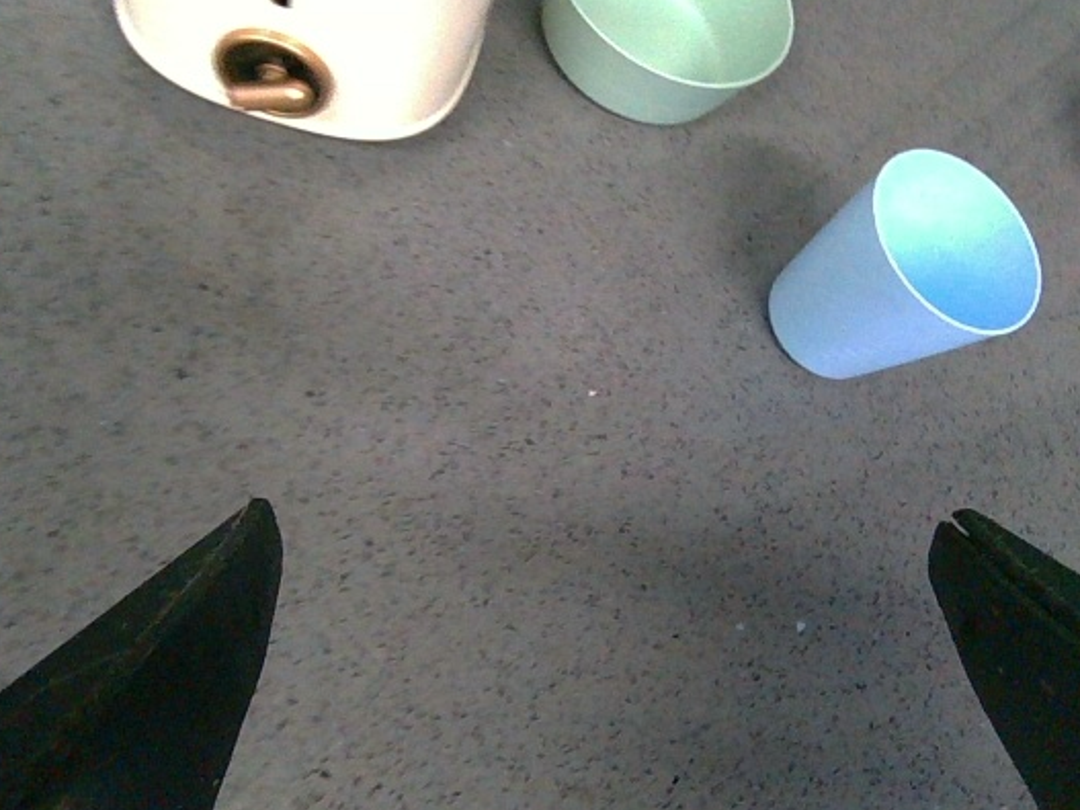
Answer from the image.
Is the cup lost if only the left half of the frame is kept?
Yes
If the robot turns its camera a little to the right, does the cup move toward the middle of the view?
Yes
